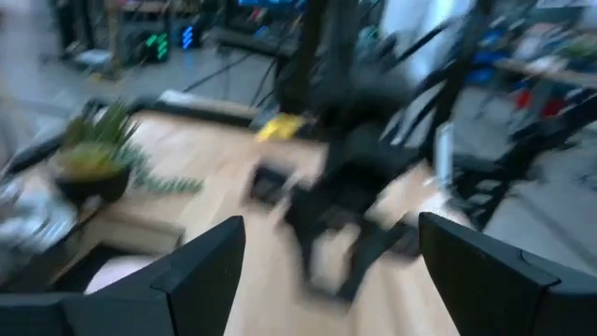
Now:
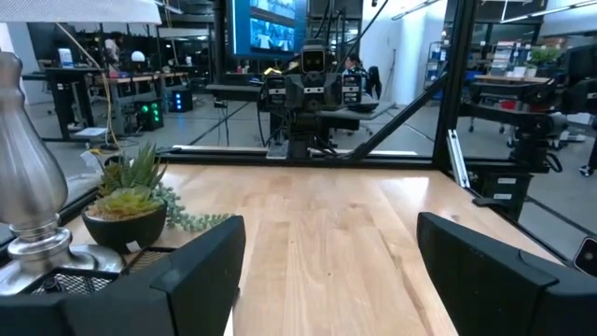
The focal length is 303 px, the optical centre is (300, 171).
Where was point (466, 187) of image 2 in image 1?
[447, 184]
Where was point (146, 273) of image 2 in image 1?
on the gripper
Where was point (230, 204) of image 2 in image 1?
[202, 170]
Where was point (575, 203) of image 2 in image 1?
[561, 208]
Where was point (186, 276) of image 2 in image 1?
on the gripper
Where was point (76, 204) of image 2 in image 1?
[45, 148]
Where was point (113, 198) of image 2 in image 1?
[74, 152]
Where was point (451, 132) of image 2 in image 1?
[442, 128]
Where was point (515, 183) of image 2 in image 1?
[498, 186]
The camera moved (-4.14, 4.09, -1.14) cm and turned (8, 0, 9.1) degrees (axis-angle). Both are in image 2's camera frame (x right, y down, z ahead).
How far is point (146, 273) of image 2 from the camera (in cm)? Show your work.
Match in image 1: it moves with the camera, so can't triangulate
Estimated depth ~ 6.5 cm
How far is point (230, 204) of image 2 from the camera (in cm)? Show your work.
Match in image 1: (202, 170)
Lens distortion: small
Without the rotation = (202, 170) rotated by (-8, 0, -9.1) degrees = (205, 228)
Disparity in x = 205 - 230 = -25 px
Pixels from centre = 205 - 300 = -95 px
Depth = (focal length * move right - pixels from centre * move ahead) / disparity = (303 * (-4.14) - (-95) * (-1.14)) / (-25) = (-1254.42 - 108.3) / (-25) = -1362.72 / (-25) = 54.5 cm
